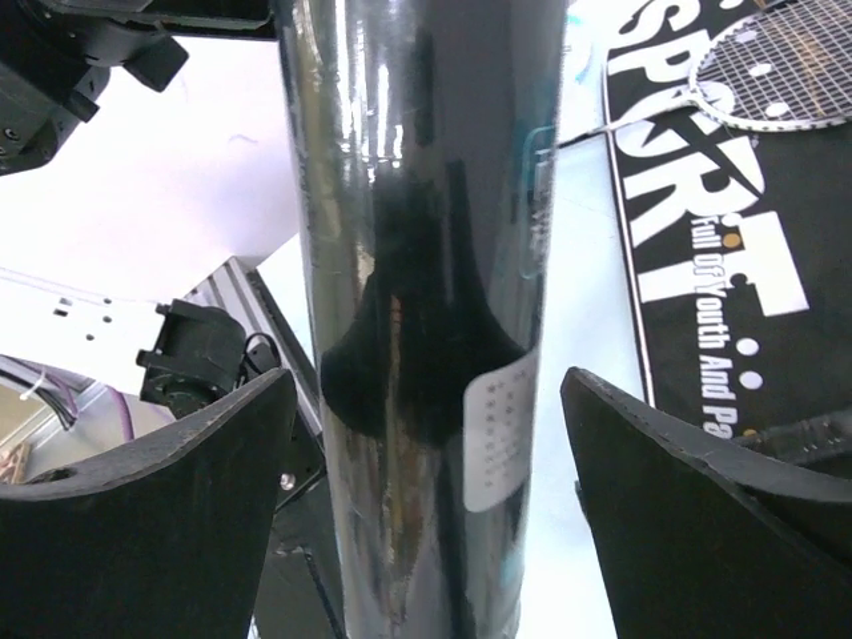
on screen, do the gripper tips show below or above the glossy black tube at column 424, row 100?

Below.

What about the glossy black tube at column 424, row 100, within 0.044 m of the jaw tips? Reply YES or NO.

NO.

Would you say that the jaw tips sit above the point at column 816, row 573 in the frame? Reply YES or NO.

YES.

